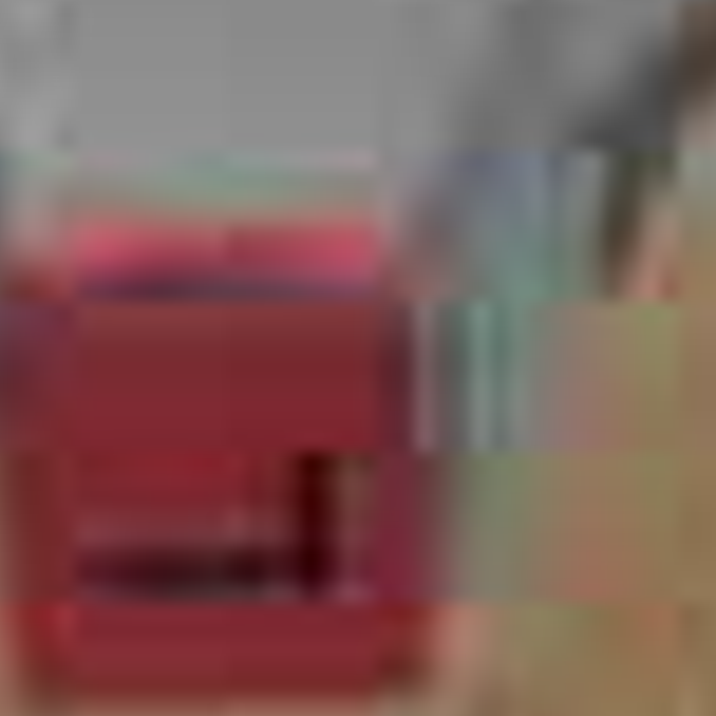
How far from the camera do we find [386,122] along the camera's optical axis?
14.70 inches

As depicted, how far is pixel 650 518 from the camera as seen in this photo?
30.9cm

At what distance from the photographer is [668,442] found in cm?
32.2

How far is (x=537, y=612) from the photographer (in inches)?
11.49

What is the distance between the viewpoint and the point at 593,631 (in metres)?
0.290

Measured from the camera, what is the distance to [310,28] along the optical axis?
362 millimetres

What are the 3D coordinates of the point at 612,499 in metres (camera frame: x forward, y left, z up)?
(0.312, -0.040, -0.022)

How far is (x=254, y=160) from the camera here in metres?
0.374

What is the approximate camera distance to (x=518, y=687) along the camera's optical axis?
28.1cm

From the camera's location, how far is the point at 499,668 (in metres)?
0.283

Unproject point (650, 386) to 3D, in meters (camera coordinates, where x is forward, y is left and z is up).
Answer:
(0.333, -0.049, -0.005)
